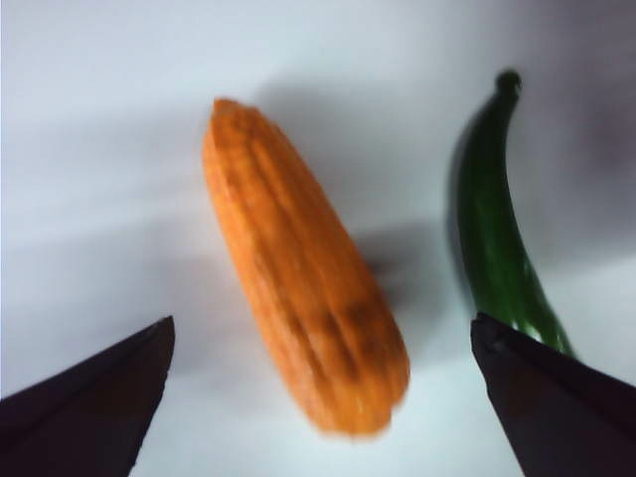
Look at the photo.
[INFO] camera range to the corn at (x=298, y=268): 14.7 cm
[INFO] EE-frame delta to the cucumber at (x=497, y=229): Right: 7.3 cm; up: 0.9 cm; forward: 6.6 cm
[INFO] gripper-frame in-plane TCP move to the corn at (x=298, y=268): Left: 0.9 cm; up: 1.1 cm
